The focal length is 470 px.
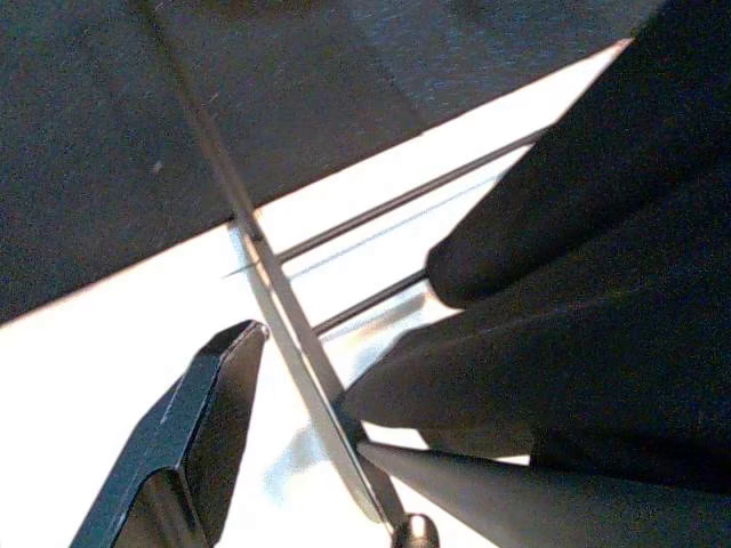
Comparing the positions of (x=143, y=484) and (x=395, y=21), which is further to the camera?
(x=395, y=21)

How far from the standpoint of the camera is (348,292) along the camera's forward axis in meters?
0.71

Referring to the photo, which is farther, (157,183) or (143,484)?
(157,183)

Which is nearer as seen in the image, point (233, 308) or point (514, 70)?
point (233, 308)

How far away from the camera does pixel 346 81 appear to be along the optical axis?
834mm

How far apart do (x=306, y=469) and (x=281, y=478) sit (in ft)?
0.12

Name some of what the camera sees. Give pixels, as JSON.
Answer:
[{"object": "thin rack bar", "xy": [284, 330]}]

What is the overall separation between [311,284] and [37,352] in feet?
1.28

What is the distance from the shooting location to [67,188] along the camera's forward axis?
0.73 metres

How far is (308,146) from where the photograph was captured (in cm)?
77.7

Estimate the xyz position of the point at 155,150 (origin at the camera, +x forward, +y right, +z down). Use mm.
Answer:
(756, -346, -198)

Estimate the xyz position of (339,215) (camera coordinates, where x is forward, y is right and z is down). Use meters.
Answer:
(0.749, -0.047, -0.090)

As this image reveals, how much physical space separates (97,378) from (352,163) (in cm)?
49.4

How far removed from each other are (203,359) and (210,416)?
1.5cm

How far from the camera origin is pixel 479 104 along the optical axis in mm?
826

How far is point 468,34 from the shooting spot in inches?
34.49

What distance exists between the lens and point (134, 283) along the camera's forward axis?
0.68m

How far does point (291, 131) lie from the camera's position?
30.77 inches
